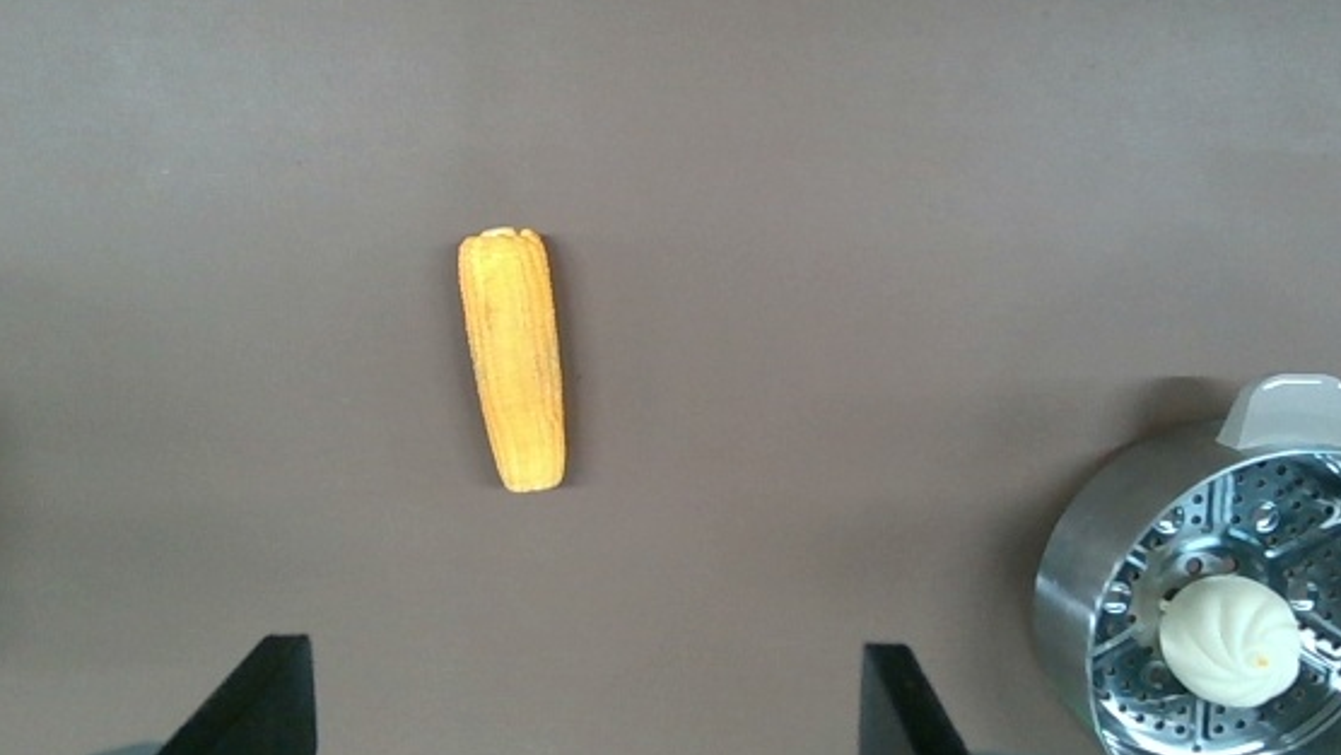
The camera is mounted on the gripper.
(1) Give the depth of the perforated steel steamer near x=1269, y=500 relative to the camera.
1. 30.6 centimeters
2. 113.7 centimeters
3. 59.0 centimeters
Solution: 3
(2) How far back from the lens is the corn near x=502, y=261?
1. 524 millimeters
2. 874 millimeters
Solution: 1
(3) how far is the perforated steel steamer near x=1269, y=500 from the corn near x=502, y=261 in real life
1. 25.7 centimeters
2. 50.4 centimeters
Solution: 2
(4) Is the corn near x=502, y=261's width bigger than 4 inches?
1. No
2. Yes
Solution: 1
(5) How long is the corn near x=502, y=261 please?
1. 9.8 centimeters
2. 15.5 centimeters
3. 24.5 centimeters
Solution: 2
